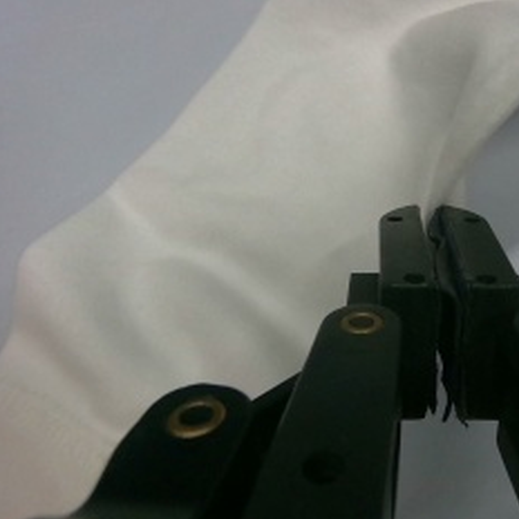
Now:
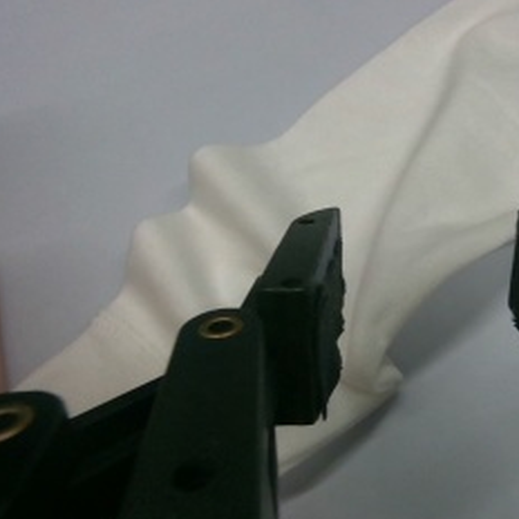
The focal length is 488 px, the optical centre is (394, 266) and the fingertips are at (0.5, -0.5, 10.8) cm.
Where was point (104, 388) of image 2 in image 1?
[6, 476]
